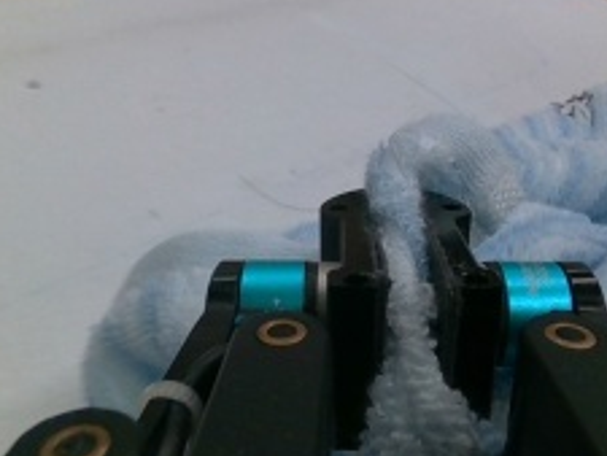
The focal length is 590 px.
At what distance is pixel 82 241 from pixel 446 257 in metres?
0.160

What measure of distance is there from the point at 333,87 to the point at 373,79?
30mm

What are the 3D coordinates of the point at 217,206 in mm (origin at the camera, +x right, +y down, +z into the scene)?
(-34, -9, 237)

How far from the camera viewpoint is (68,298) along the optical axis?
194 millimetres

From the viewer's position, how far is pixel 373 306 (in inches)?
3.17

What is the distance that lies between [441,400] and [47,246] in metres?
0.167

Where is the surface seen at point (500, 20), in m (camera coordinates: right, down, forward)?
(0.155, -0.163, 0.448)

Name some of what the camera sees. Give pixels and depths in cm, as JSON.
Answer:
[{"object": "plush cloth", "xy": [570, 179], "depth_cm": 22.8}]

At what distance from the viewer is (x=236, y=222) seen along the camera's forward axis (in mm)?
232

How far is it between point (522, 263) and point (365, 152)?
0.202 meters

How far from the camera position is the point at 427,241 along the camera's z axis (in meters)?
0.095

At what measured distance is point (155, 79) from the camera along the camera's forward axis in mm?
296

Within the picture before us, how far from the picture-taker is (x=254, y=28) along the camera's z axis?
0.358 m

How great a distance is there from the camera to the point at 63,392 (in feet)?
0.559

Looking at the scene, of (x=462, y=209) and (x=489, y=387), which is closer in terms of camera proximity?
(x=489, y=387)

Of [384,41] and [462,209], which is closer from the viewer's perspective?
[462,209]

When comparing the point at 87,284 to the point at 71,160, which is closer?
the point at 87,284

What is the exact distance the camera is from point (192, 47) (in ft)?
1.075
